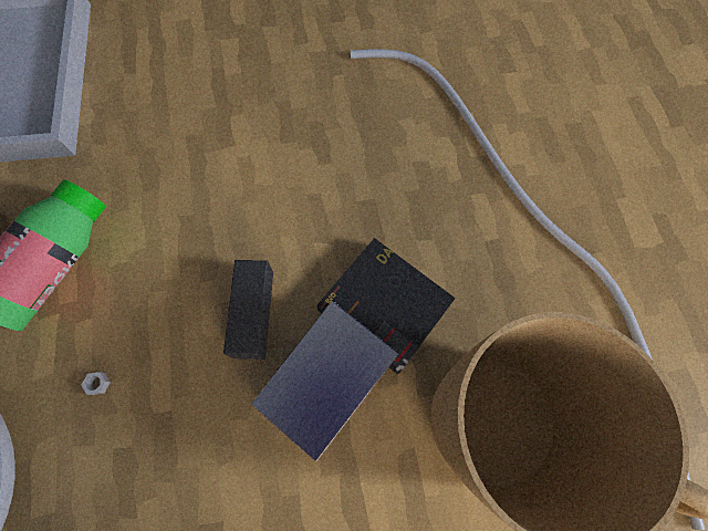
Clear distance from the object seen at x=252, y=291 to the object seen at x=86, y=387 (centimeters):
8
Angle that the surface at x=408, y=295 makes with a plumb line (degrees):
90
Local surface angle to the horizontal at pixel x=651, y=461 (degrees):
87
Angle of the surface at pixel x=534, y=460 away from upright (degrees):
90
